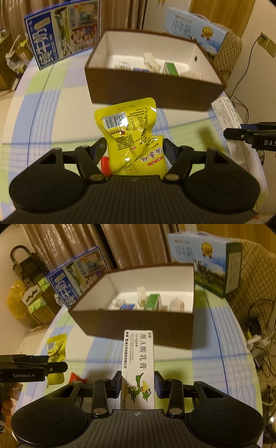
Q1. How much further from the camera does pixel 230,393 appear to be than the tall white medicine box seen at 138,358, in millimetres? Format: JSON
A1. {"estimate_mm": 62}

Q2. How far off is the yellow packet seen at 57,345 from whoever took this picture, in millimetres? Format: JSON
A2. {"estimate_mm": 228}

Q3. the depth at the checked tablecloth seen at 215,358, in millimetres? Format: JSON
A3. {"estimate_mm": 261}

